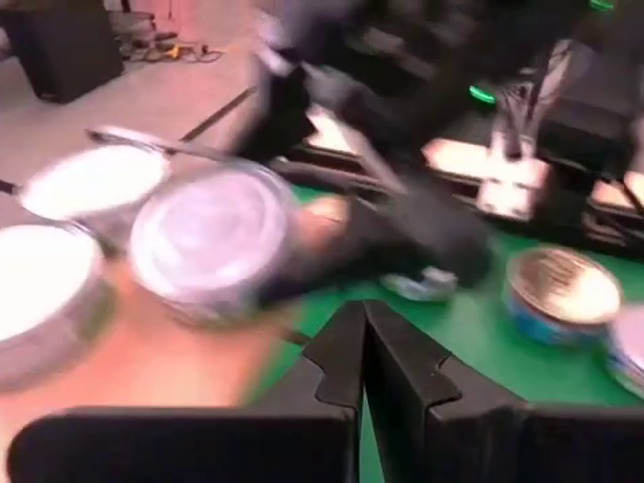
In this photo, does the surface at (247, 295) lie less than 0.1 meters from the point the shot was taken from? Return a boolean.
false

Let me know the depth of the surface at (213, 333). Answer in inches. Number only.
8.5

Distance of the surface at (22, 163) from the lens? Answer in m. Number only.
2.360

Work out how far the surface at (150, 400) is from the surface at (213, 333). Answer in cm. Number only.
4.2

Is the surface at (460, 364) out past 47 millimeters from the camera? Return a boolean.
true

